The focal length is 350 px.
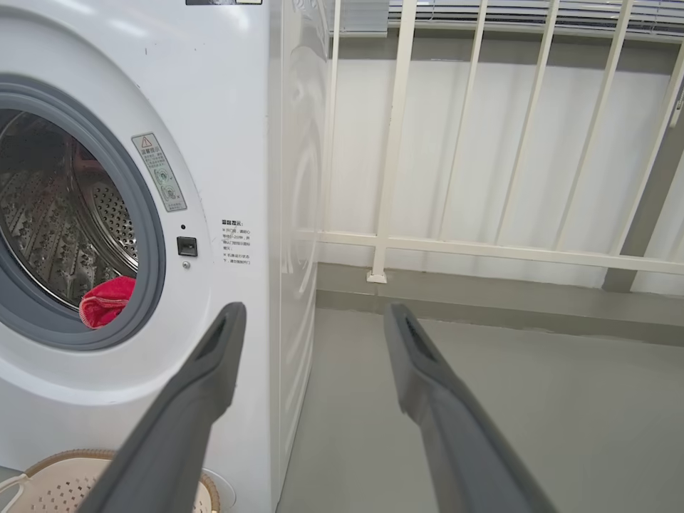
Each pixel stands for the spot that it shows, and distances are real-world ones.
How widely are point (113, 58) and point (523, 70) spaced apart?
3.986 ft

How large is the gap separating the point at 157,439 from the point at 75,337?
48.5 centimetres

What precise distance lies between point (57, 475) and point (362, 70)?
1.264 metres

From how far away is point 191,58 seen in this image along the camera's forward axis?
0.967 ft

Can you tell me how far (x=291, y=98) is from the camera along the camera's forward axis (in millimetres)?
385

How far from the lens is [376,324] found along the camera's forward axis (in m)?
1.151

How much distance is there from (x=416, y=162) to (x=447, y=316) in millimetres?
537

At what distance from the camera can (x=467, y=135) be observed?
4.027 feet

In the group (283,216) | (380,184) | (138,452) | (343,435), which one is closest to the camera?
(138,452)

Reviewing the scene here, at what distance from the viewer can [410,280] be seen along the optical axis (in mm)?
1338

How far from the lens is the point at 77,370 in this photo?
0.437 m

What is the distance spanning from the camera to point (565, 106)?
1169 mm

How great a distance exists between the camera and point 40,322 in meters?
0.436

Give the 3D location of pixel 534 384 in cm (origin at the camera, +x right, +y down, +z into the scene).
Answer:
(49.3, 33.0, 92.4)

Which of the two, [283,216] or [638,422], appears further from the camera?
[638,422]

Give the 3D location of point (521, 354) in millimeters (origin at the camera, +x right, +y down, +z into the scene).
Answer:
(522, 288, 1055)

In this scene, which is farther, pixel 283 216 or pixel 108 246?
pixel 108 246

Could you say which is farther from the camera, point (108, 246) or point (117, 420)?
point (108, 246)

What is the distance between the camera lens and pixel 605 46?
111.0 centimetres

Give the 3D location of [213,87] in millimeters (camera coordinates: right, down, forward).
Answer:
(-111, -145, 301)

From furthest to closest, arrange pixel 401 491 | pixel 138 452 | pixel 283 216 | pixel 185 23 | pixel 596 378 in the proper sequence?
pixel 596 378
pixel 401 491
pixel 283 216
pixel 185 23
pixel 138 452

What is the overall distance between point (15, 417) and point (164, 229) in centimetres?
42.3

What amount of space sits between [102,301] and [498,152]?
47.98 inches
